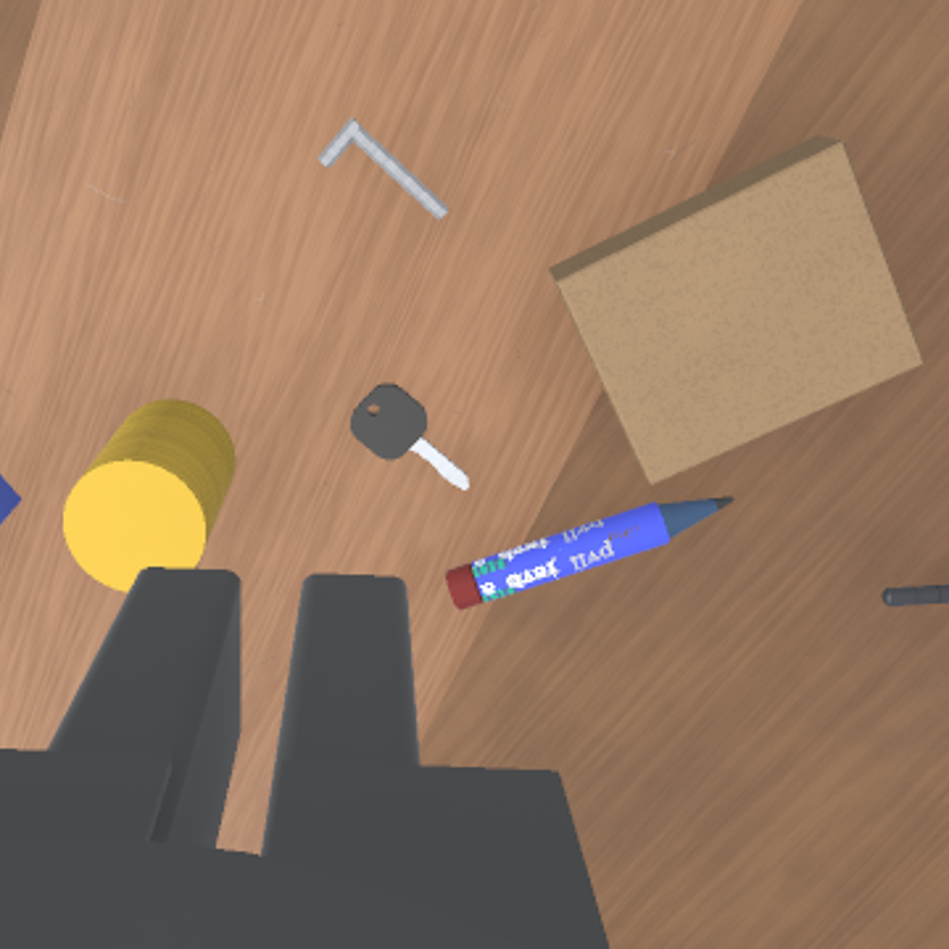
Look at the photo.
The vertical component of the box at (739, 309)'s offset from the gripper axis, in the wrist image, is 0.009 meters up.
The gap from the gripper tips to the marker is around 0.255 meters.
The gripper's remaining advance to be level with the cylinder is 0.185 meters.
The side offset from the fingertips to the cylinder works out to 0.051 meters left.
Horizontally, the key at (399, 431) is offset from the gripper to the right.
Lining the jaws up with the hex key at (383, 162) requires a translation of 0.015 meters right and 0.051 meters up.
